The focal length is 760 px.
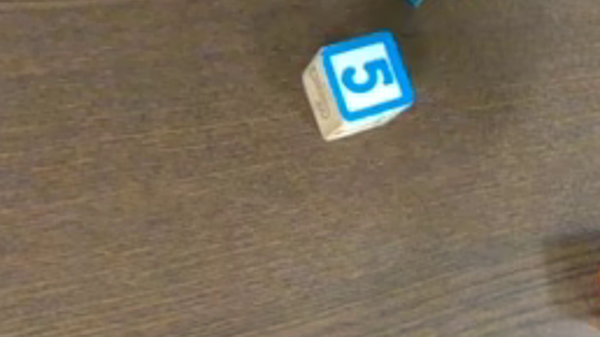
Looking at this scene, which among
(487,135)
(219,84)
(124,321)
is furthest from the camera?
(487,135)

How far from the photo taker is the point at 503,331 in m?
0.310

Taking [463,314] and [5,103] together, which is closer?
[5,103]

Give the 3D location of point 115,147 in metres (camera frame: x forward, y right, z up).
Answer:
(0.290, -0.070, 0.008)

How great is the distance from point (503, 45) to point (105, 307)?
0.661ft

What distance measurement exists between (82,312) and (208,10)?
0.419ft

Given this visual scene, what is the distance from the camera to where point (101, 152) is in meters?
0.289

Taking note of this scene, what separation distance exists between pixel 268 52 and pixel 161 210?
78 millimetres

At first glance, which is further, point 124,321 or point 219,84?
point 219,84

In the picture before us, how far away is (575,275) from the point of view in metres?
0.322

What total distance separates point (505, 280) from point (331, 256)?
77mm

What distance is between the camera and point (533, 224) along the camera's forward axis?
322 mm

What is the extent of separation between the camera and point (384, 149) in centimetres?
31.4

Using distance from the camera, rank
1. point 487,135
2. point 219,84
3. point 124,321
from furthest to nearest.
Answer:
point 487,135
point 219,84
point 124,321

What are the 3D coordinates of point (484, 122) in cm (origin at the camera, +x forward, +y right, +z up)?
(32.6, 8.0, 2.0)

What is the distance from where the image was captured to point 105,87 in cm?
29.4

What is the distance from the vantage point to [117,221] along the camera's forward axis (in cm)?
28.5

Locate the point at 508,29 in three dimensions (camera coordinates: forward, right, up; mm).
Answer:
(337, 93, 62)

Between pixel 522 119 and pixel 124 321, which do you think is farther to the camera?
pixel 522 119

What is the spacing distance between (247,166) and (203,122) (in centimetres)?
2.4

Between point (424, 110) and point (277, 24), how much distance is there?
7.1 cm

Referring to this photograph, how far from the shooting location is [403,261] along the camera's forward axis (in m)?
0.306

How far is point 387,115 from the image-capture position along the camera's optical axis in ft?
0.953
